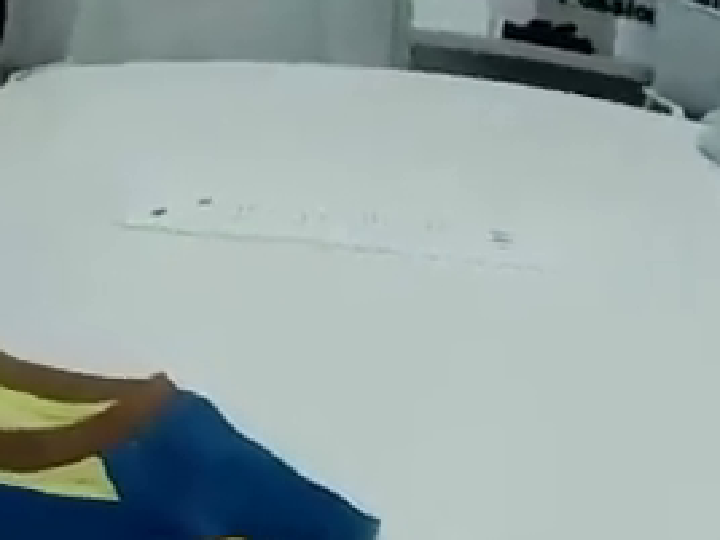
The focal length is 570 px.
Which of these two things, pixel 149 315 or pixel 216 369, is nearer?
pixel 216 369

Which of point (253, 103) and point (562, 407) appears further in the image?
point (253, 103)

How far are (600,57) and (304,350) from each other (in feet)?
6.351

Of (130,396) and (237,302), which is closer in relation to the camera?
(130,396)

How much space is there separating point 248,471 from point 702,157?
712 mm

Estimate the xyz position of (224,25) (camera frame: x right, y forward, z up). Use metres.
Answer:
(-0.231, 0.949, 0.450)

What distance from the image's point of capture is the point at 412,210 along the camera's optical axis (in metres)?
0.398

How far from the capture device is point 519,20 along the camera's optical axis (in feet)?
6.531

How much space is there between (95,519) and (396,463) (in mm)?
109

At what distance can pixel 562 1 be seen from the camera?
2.245 metres

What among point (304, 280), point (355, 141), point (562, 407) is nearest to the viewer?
point (562, 407)

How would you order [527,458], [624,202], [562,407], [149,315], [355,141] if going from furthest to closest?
[355,141]
[624,202]
[149,315]
[562,407]
[527,458]

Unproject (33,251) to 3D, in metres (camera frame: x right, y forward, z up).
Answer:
(-0.203, 0.313, 0.013)

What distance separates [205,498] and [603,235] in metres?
0.335

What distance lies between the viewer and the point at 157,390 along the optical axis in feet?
0.703

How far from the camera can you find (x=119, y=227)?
350 mm

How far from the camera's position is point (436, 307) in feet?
0.967

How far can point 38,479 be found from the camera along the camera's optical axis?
168 mm

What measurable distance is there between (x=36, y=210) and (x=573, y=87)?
2294 millimetres

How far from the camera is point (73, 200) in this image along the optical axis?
383 mm

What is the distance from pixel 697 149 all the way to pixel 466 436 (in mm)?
670

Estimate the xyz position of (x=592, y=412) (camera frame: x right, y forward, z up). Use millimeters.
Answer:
(106, 234, -61)

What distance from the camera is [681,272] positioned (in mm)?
358
